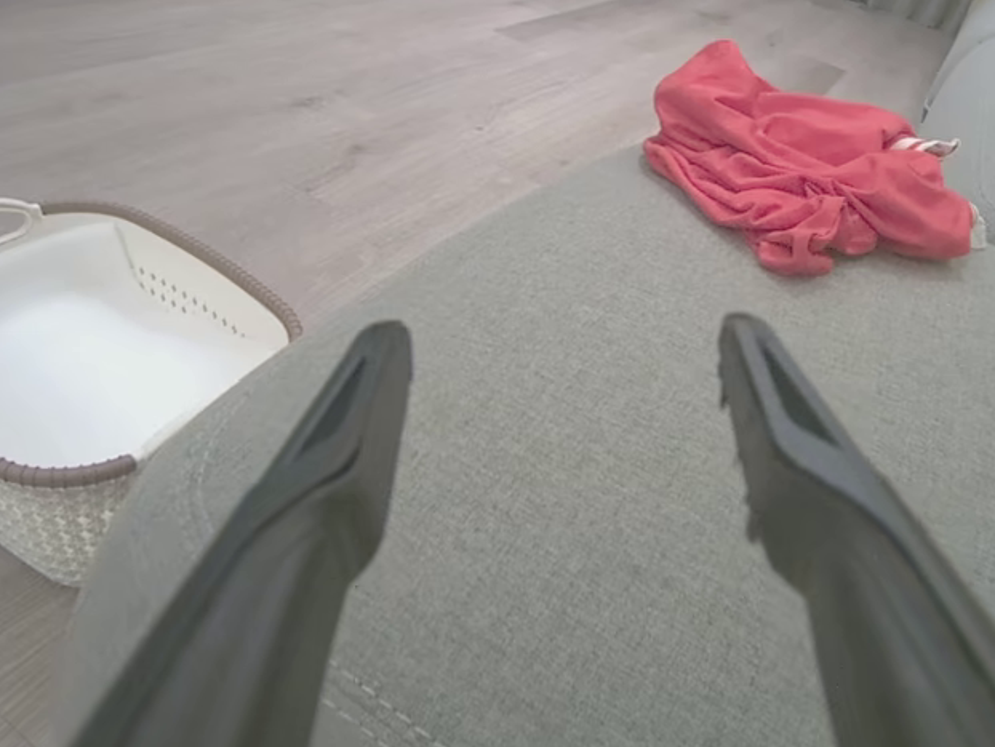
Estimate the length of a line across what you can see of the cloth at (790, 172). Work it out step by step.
Real span ≈ 20.0 cm
Opposite edges: (660, 116), (966, 250)
Span in pixels = √((966 - 660)² + (250 - 116)²) = 334 px
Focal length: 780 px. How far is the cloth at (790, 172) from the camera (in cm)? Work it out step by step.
Distance = focal length · real span / span in pixels = 780 · 20.0 / 334 = 46.7 cm
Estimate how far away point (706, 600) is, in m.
0.238
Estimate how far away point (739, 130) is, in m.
0.470
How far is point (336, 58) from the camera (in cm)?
153.1
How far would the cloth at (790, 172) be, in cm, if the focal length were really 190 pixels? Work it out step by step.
Distance = focal length · real span / span in pixels = 190 · 20.0 / 334 = 11.4 cm
